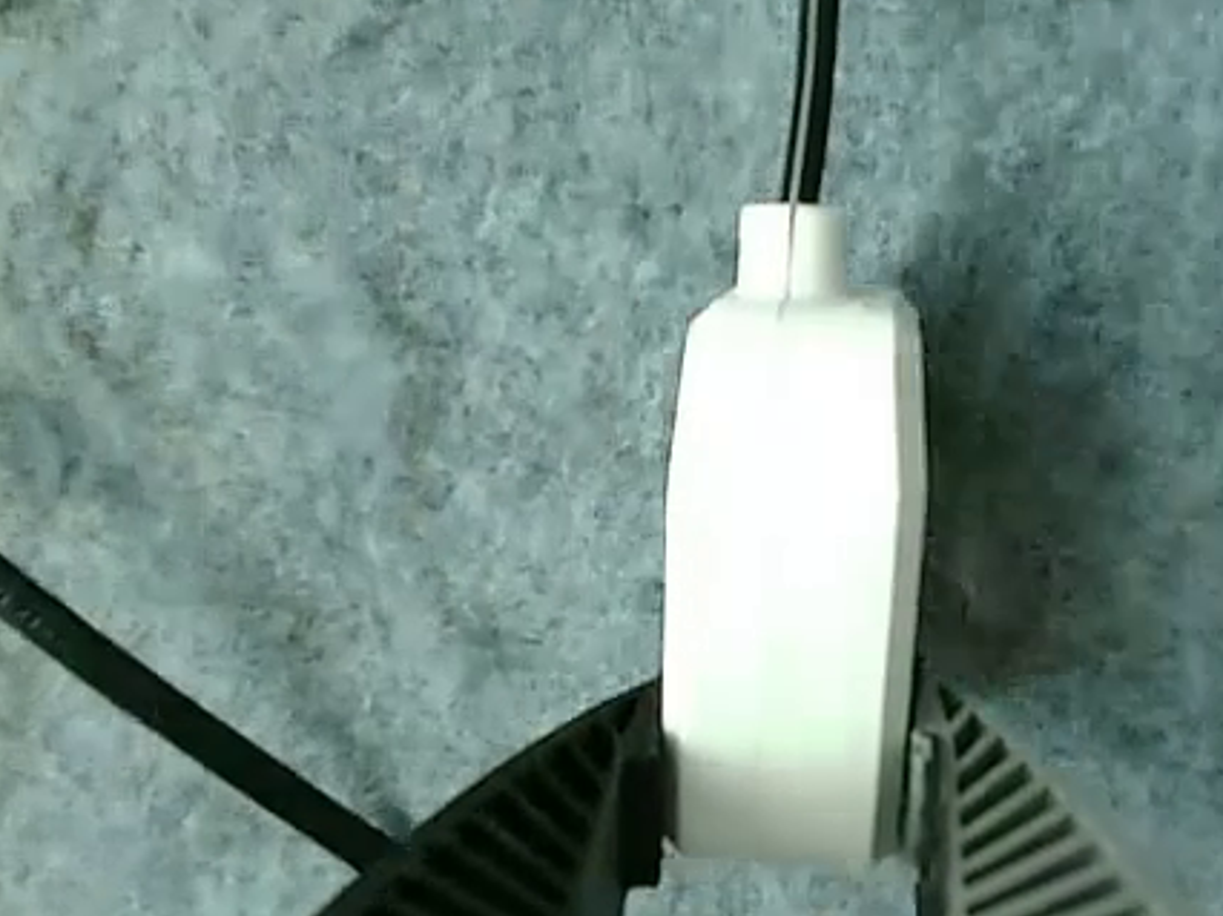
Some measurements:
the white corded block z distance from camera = 5 inches
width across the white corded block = 1 inch
